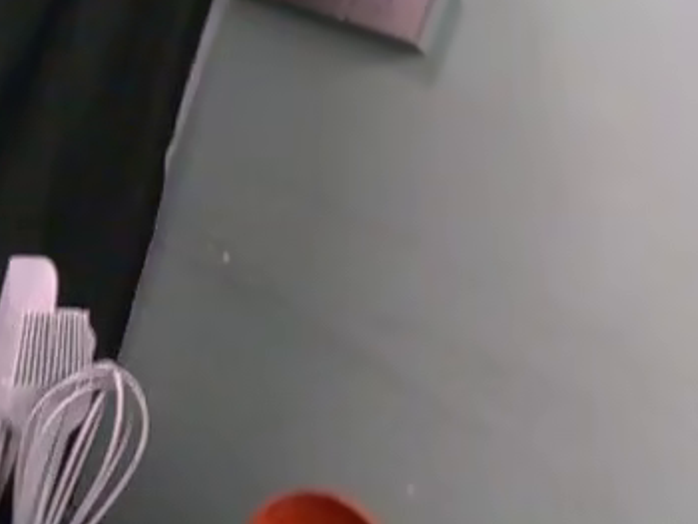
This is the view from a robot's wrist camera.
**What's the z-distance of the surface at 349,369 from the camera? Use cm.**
86.1

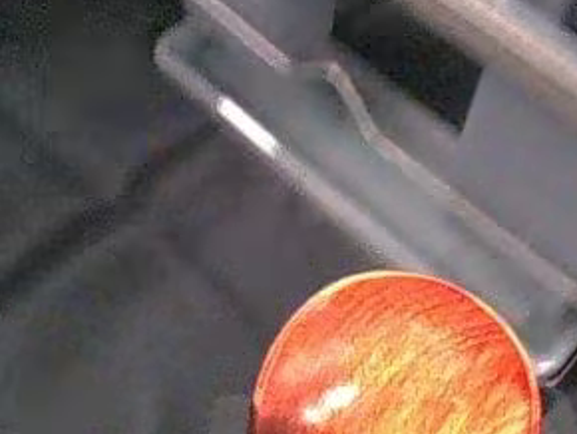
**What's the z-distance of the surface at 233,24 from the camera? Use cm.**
30.1

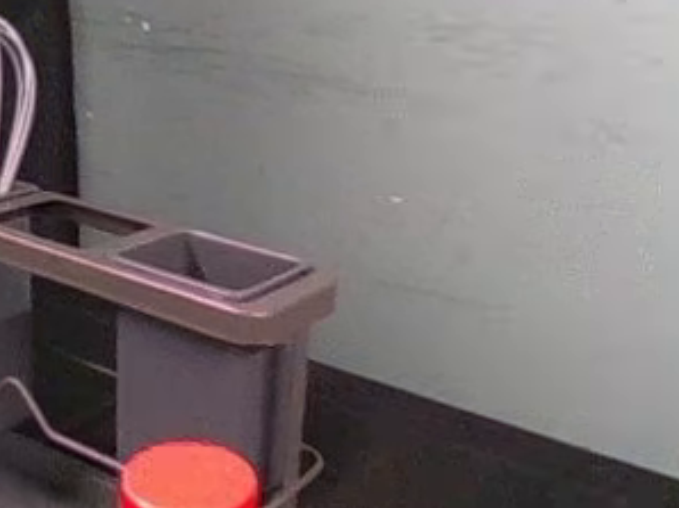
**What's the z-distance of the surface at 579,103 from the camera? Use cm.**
79.8

